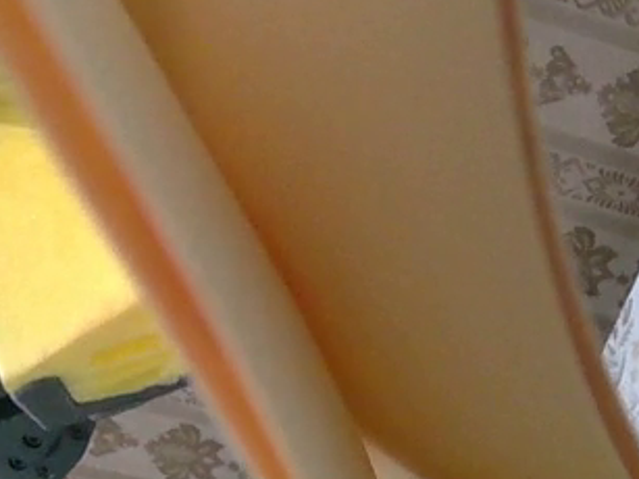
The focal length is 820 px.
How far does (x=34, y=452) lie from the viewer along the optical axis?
10.21 inches

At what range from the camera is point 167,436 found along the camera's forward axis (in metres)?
0.752

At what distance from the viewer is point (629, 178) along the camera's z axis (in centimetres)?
63.8

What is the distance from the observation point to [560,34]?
0.599 meters

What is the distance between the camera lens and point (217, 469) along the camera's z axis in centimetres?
76.4
